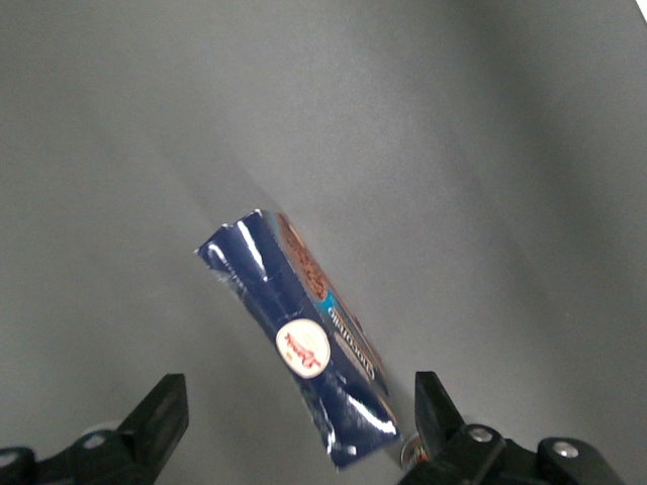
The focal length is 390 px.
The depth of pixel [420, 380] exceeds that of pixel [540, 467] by 42 mm.
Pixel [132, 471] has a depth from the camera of 86 mm.
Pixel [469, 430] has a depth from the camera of 104 mm.
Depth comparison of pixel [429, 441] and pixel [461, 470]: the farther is pixel [429, 441].
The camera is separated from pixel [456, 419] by 114 mm.
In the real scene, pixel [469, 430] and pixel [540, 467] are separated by 17 mm, point to point.
